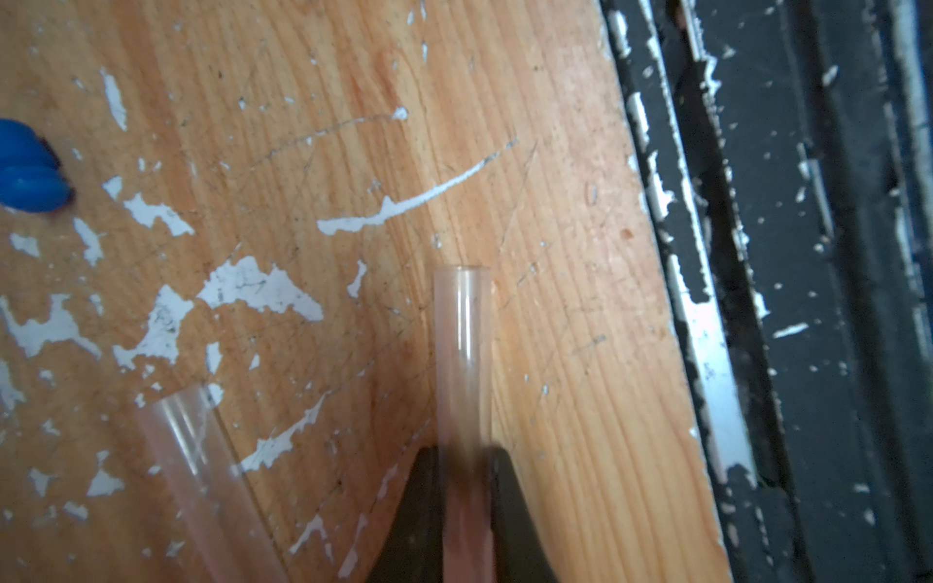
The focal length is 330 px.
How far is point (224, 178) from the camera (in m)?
0.095
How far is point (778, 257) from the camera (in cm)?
8.7
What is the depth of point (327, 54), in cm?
9.0
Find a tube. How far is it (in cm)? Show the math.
Pixel: (452, 347)
Edges: (437, 425), (490, 424)
Apparent span = √((490 - 437)² + (425 - 424)²) = 53 px
Actual span ≈ 1.5 cm
Distance from the camera = focal length × actual span / apparent span = 330 × 1.5 / 53 = 9.3 cm
